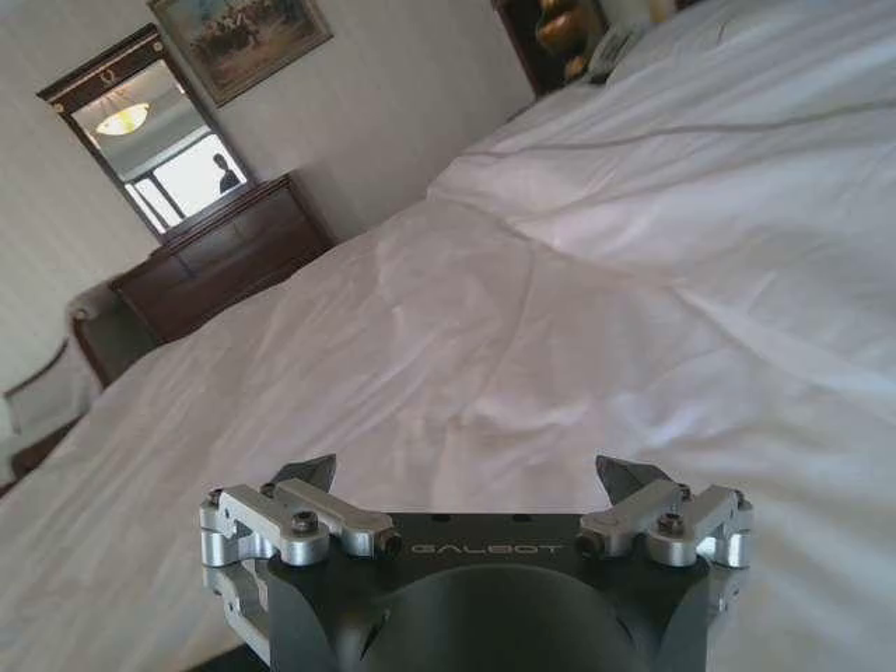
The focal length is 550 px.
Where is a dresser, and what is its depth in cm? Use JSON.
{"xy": [266, 234], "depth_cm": 302.5}
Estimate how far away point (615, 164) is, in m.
0.665
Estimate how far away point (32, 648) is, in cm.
51.5
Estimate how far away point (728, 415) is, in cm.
35.6
